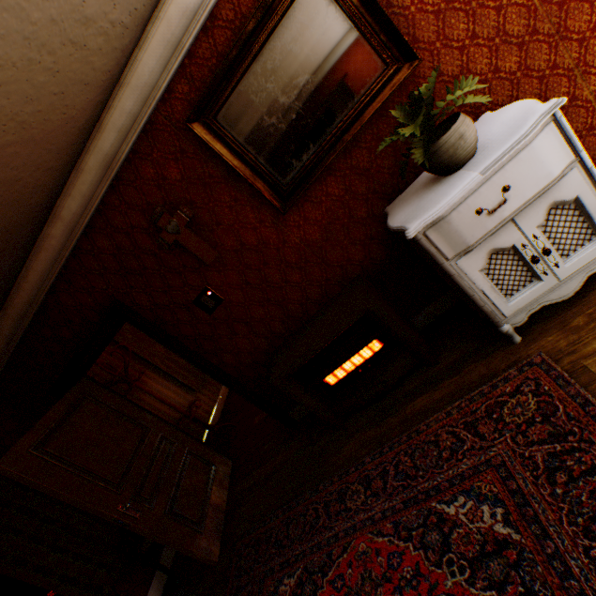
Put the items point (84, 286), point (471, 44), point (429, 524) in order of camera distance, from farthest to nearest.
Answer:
point (84, 286) > point (471, 44) > point (429, 524)

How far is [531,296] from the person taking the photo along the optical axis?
197cm

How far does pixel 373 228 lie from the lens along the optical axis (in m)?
2.58

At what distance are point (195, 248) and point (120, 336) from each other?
366 cm

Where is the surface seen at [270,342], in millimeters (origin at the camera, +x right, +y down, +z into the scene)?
(-287, 464, 3164)

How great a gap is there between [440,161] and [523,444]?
5.54 ft

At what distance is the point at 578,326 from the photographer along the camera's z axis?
1.91 metres

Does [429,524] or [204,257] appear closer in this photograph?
[429,524]

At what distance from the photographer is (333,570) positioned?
209cm

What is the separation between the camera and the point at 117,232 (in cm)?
268

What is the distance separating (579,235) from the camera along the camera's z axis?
1806 millimetres

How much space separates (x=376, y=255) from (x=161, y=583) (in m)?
4.55

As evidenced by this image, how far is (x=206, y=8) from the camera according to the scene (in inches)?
76.1

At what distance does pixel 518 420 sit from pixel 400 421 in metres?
0.89

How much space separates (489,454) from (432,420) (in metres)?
0.46

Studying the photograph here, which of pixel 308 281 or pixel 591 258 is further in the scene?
pixel 308 281

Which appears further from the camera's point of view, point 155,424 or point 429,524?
point 155,424

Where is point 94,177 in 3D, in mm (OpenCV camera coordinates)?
(-1636, -966, 2416)

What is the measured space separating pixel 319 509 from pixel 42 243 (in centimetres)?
329

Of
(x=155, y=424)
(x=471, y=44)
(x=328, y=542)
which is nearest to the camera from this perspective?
(x=471, y=44)

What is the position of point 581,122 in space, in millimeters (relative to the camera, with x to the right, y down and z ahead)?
(2055, -1273, 2176)

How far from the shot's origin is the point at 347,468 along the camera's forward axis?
2.58m

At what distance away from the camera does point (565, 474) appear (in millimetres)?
1491
